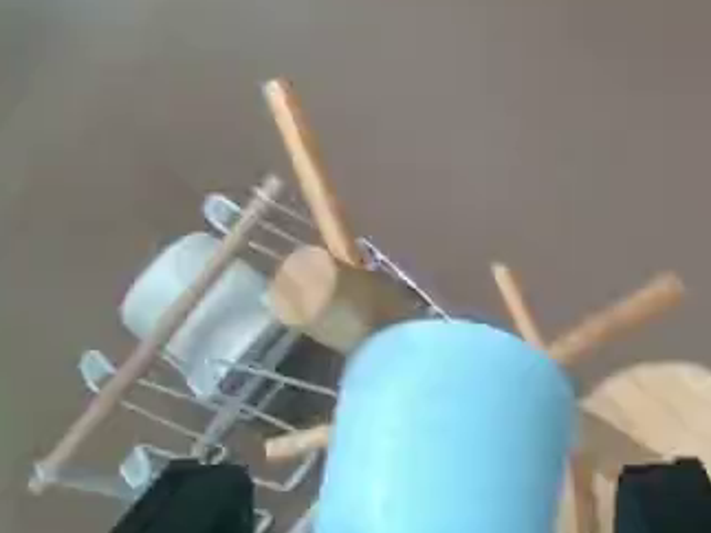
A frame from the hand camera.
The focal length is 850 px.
<question>Which of these is closer to the viewer: the spot at 531,153 or the spot at 128,98?</question>
<answer>spot at 531,153</answer>
<question>In this picture, how far from the camera is the spot at 646,142 (inches)? Leave out the unit.</question>
<answer>23.5</answer>
<question>Between the spot at 588,179 and the spot at 230,139, how far is it (inches)? Leave out the unit.</question>
<answer>16.5</answer>
<question>What is the distance between the spot at 646,142 and the spot at 531,153, measured point to point (inches)? Leave out the unit.</question>
<answer>3.8</answer>
<question>Need to know the nearer one: the spot at 588,179 or the spot at 388,62.</question>
<answer>spot at 588,179</answer>
<question>Range to the spot at 128,236 (inches)? Leave out the unit.</question>
<answer>37.0</answer>
<question>Estimate the camera's range to the spot at 230,139. In inches, please. Leave out the unit.</question>
<answer>35.4</answer>
